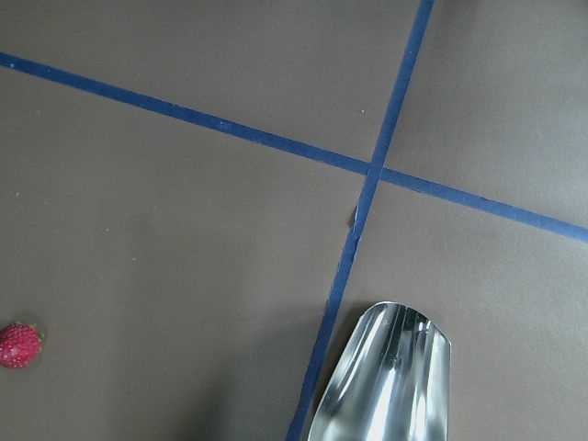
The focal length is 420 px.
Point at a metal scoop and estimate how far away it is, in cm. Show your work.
Pixel: (385, 377)
Endpoints: (333, 371), (449, 371)
Span in pixels = 449 - 333 = 116 px
Actual span ≈ 8.7 cm
Distance from the camera = focal length × actual span / span in pixels = 420 × 8.7 / 116 = 31.5 cm
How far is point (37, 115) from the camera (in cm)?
32.4
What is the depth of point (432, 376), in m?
0.32
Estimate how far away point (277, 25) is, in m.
0.33
